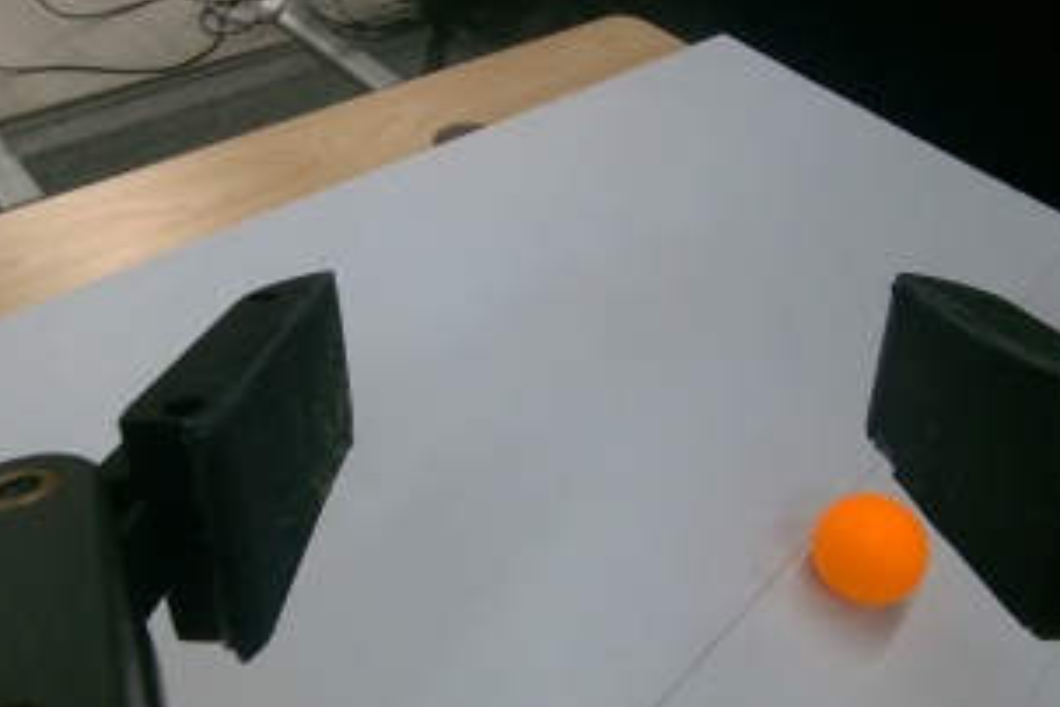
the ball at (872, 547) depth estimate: 26.4 centimeters
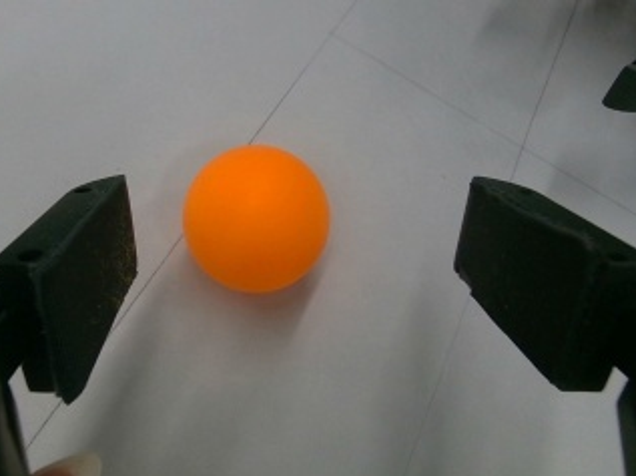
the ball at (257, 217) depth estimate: 10.3 centimeters
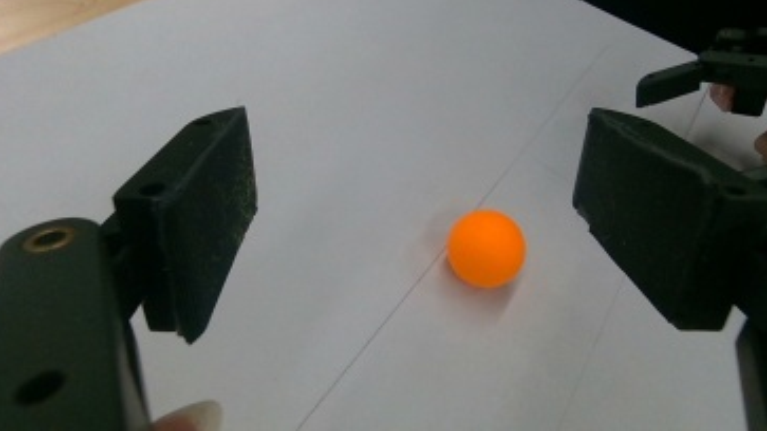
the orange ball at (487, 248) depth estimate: 22.4 centimeters
